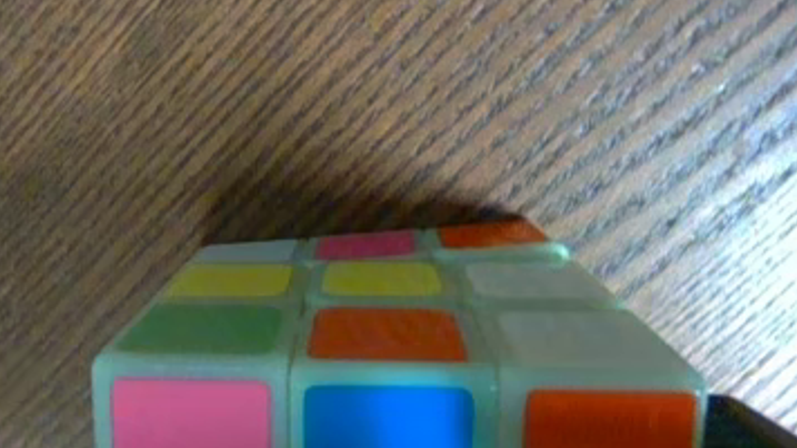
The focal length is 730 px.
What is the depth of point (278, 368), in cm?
6.6
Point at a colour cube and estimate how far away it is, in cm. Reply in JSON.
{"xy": [390, 397], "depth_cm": 6.5}
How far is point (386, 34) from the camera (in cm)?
11.7
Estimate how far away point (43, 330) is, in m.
0.128
